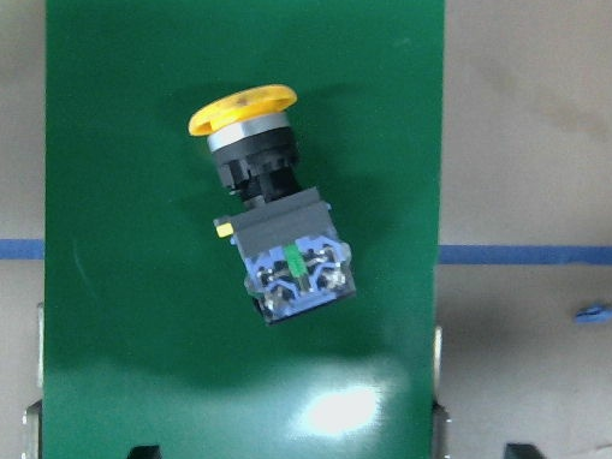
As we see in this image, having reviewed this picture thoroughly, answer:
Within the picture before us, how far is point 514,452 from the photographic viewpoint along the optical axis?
0.454 feet

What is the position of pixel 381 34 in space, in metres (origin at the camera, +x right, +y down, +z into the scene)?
(0.029, -0.074, 0.214)

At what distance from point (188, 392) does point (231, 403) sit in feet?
0.055

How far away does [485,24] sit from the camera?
0.973ft

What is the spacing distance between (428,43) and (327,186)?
6.7 centimetres

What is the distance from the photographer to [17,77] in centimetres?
27.5

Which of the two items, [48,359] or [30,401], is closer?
[48,359]

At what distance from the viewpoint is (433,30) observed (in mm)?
216

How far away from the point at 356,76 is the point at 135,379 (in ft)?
0.464

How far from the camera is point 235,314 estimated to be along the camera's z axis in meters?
0.209

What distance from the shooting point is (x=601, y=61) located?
30.2 centimetres

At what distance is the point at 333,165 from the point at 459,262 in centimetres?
11.5

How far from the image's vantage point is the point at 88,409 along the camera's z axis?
20.4cm

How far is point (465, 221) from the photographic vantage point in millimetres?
294

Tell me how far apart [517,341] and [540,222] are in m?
0.064

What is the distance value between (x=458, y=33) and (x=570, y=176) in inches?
3.78

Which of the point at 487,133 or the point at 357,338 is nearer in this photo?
the point at 357,338

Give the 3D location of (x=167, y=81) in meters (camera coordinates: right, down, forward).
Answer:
(-0.051, -0.055, 0.207)

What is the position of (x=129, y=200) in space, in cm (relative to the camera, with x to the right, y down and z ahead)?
(-6.6, -1.1, 20.6)

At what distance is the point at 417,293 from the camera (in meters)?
0.215

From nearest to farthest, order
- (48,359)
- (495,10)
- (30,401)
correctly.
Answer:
1. (48,359)
2. (30,401)
3. (495,10)

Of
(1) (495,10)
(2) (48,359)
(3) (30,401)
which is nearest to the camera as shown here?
(2) (48,359)

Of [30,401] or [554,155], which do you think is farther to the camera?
[554,155]
